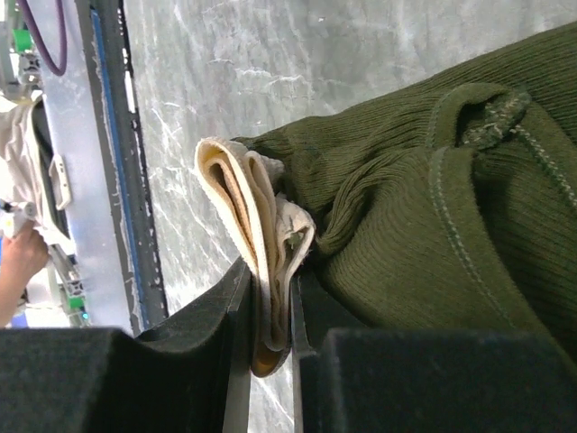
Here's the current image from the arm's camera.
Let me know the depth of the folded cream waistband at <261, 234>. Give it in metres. Around 0.113 metres.
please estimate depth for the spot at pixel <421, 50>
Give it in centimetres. The depth is 10.2 centimetres.
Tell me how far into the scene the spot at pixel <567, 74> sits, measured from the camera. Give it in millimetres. Somewhere near 65 millimetres.
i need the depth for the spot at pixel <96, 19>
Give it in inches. That's 13.0 inches.
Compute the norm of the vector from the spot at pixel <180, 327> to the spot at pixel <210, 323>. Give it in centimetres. Around 0.6 centimetres, point to point.
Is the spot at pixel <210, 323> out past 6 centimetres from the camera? yep
